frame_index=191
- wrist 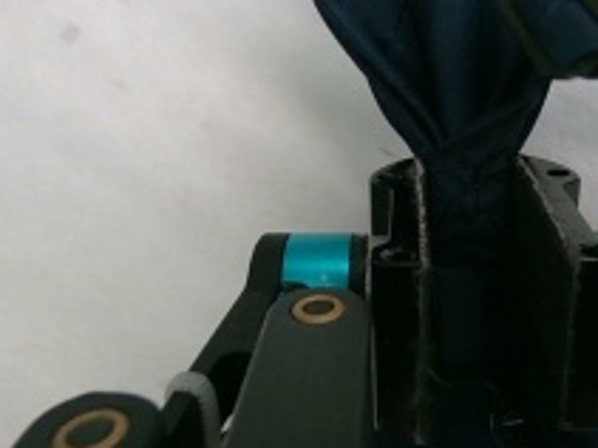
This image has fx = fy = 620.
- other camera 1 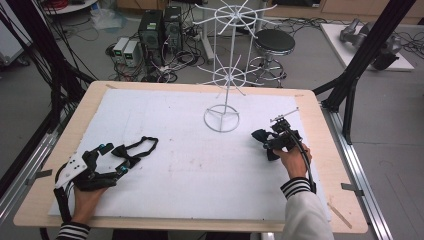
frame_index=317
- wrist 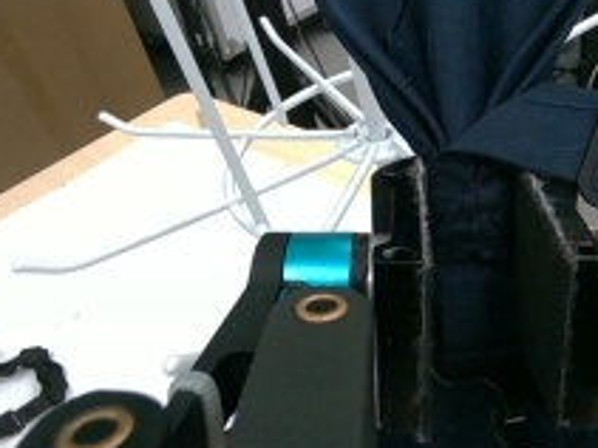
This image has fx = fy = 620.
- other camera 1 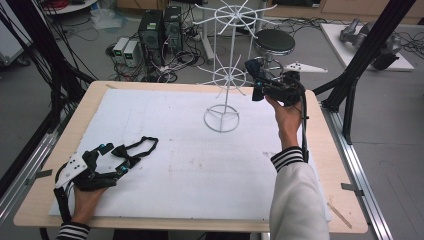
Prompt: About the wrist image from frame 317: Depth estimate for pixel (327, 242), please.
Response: The z-distance from the camera to pixel (327, 242) is 89 mm.

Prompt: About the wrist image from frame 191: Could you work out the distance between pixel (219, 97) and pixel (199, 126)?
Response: A string stretched from pixel (219, 97) to pixel (199, 126) would measure 8 mm.

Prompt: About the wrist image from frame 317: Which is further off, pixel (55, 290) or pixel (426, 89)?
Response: Depth comparison of pixel (55, 290) and pixel (426, 89): the farther is pixel (55, 290).

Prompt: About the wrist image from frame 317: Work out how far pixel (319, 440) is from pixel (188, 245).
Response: Pixel (188, 245) lies at a distance from pixel (319, 440) of about 480 mm.

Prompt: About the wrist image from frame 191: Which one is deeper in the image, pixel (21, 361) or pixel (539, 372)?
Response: When pixel (539, 372) and pixel (21, 361) are compared by camera distance, the farther is pixel (21, 361).

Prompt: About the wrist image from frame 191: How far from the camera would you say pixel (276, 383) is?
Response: Measured from the camera, pixel (276, 383) is 60 mm away.

